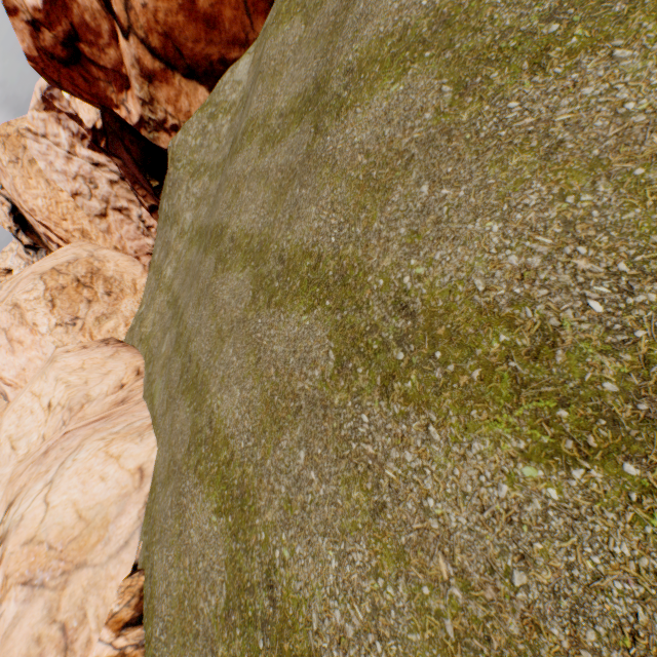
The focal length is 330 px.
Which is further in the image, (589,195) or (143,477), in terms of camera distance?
(143,477)

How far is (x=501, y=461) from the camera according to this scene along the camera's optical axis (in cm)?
217

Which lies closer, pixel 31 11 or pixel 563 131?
pixel 563 131

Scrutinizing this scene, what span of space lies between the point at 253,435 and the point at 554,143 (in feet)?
14.5

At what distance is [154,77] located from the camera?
17906mm

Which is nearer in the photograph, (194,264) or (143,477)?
(143,477)

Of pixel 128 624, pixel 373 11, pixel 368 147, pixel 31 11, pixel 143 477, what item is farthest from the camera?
pixel 31 11

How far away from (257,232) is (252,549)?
18.2 ft

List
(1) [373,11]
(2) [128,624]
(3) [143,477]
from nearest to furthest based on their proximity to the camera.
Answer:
(1) [373,11] < (2) [128,624] < (3) [143,477]

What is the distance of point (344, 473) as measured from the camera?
120 inches

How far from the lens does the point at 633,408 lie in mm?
1839

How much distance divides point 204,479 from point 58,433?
479 inches

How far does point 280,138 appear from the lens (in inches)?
292

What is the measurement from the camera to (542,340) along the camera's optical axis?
221 centimetres

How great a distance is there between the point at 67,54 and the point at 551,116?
2881 cm

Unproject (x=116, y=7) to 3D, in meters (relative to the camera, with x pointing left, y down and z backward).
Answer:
(10.28, -15.56, -15.93)

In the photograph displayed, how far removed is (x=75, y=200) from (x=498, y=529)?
67.3 metres

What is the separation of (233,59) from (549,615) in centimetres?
2222

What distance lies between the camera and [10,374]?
23906 mm

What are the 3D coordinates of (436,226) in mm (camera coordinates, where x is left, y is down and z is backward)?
(-1030, -971, -3123)

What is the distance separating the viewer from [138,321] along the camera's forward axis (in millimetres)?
20734

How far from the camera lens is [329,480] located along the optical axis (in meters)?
3.16

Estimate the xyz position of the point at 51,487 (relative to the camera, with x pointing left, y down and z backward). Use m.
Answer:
(7.92, 4.54, -9.41)
